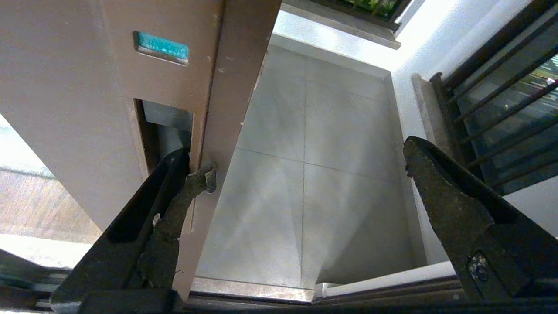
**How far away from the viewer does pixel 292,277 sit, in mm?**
1151

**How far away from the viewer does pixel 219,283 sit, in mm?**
1068

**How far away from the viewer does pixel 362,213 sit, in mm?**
1348

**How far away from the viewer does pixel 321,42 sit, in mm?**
1659

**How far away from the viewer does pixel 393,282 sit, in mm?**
715

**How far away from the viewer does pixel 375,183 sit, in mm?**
1427

